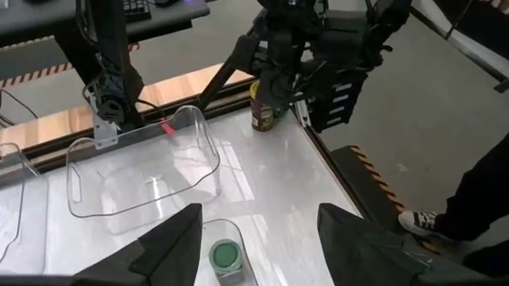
You point straight at the green-lidded spice jar @ [225, 255] after moving 0.024 meters to the left and 0.194 meters down.
Measured along the approach axis, the fingertips are short of the green-lidded spice jar @ [225, 255] by 0.231 meters.
